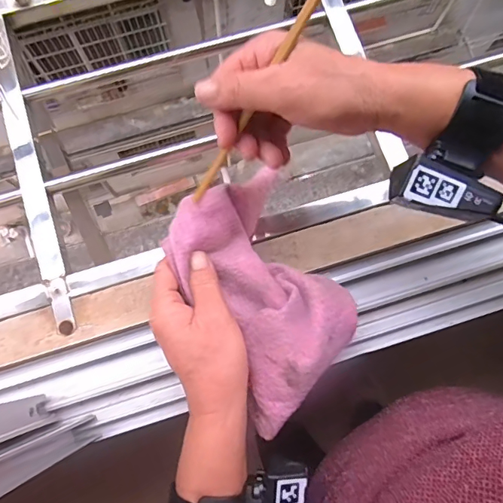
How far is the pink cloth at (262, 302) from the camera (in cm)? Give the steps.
Opposite edges: (186, 197), (300, 406)
True size ≈ 19.6 cm
Size in the image = √((300 - 186)² + (406 - 197)²) = 238 px
Focal length ≈ 460 px
Depth = focal length × true size / size in the image = 460 × 19.6 / 238 = 37.9 cm
